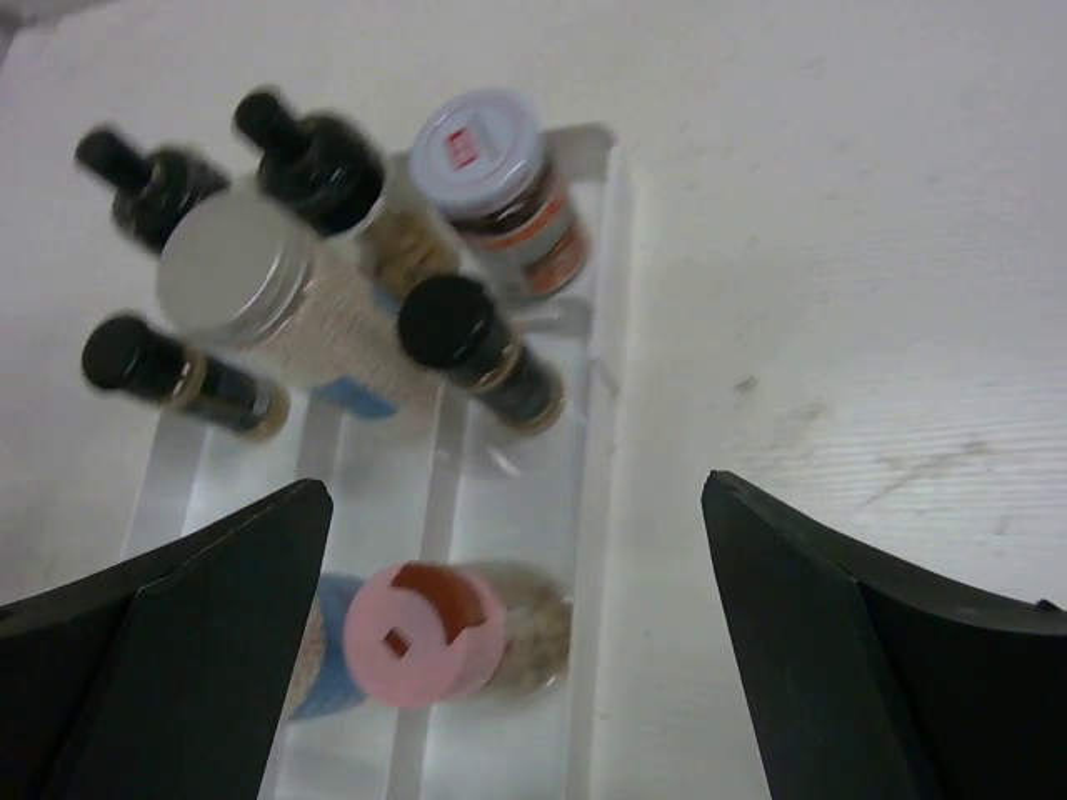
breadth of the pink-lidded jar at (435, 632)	4.3 cm
